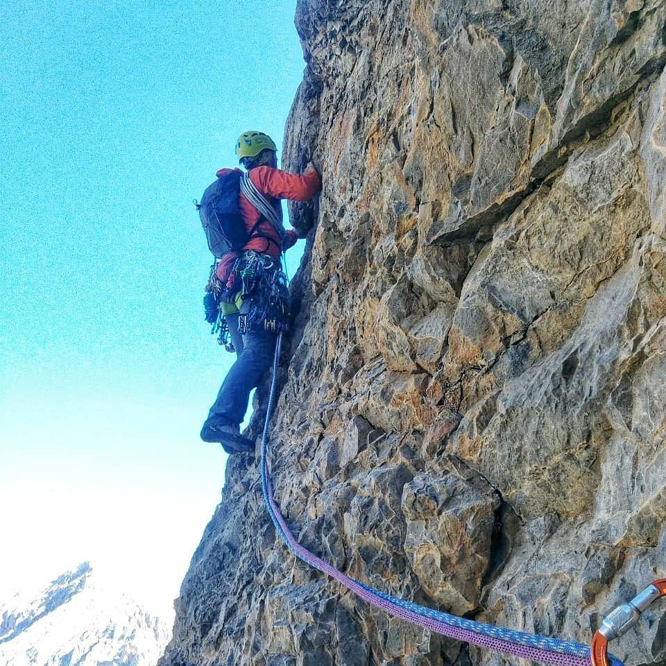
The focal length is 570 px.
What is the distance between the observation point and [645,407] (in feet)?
7.47

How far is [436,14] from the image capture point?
3697 mm

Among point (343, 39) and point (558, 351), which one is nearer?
point (558, 351)

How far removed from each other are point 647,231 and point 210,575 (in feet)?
16.4

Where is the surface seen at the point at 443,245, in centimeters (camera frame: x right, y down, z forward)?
(73, -57, 371)

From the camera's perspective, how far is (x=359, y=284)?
503 centimetres

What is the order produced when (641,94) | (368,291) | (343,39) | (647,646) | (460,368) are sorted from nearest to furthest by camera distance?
(647,646), (641,94), (460,368), (368,291), (343,39)

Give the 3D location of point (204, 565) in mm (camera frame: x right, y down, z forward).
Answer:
(-1328, 2401, 5836)

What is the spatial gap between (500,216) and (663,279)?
122cm

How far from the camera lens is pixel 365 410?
4.17 m

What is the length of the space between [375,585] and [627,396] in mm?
1832

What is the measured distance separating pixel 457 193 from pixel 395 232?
800 mm

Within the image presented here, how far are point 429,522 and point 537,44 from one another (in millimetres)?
2660

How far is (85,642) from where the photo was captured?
57.2 meters

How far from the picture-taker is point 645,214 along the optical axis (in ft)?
8.48

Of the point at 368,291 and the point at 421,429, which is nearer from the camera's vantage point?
the point at 421,429

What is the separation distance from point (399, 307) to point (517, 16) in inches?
74.9

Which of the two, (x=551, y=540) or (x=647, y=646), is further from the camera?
(x=551, y=540)

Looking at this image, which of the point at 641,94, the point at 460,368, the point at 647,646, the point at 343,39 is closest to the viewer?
the point at 647,646

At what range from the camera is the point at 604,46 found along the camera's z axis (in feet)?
8.68

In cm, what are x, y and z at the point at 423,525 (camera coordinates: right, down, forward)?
(50, 107, 313)

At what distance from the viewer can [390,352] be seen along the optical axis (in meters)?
4.12

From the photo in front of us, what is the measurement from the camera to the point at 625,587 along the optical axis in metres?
2.14
